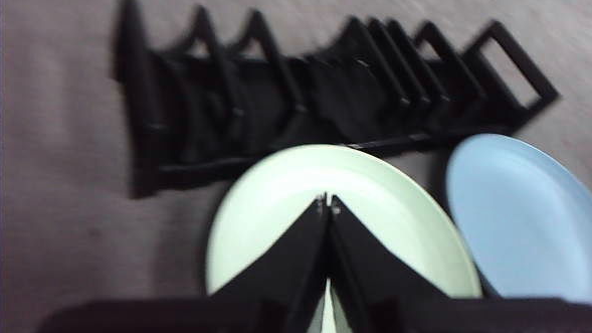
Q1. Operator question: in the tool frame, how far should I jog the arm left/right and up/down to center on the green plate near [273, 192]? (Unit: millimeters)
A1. 40 millimeters to the left, 102 millimeters down

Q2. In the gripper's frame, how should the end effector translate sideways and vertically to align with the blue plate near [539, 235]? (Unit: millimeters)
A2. 202 millimeters to the right, 186 millimeters down

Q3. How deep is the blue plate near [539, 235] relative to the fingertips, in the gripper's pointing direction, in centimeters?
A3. 25.6 centimeters

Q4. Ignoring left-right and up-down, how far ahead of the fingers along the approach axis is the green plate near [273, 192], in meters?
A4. 0.188 meters

